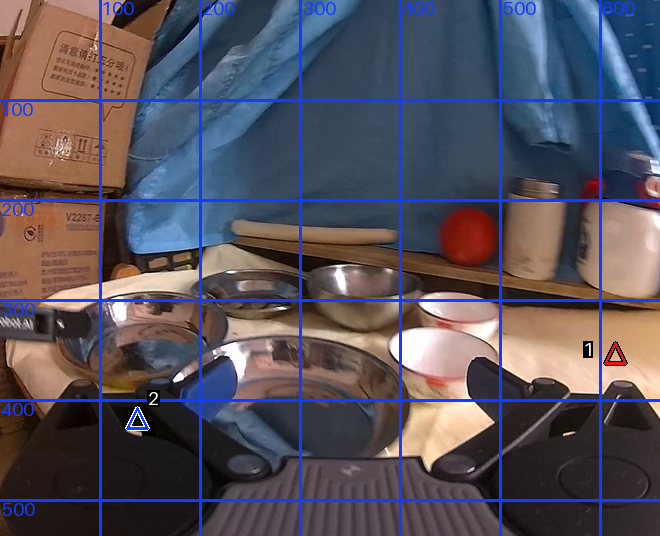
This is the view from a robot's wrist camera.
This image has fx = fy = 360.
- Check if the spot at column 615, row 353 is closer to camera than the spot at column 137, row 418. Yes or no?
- No
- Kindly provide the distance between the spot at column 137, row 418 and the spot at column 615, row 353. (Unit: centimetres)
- About 41.0 cm
